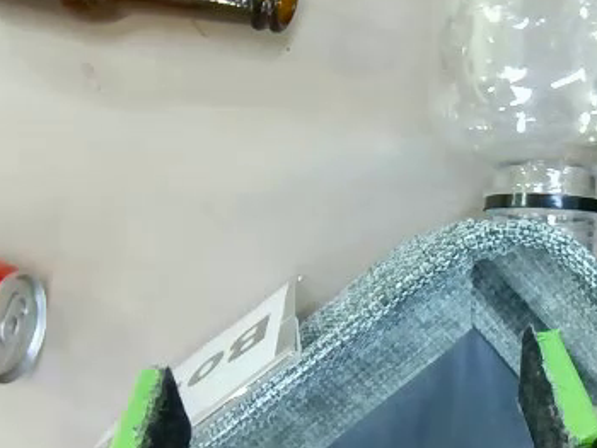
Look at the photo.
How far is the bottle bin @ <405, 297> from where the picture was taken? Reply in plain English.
Measured from the camera, the bottle bin @ <405, 297> is 0.175 m away.
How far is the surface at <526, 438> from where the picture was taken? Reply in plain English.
The surface at <526, 438> has a depth from the camera of 0.229 m.
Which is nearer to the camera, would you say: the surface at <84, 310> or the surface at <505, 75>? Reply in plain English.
Looking at the surface at <84, 310> and the surface at <505, 75>, what sits nearer the lens is the surface at <505, 75>.
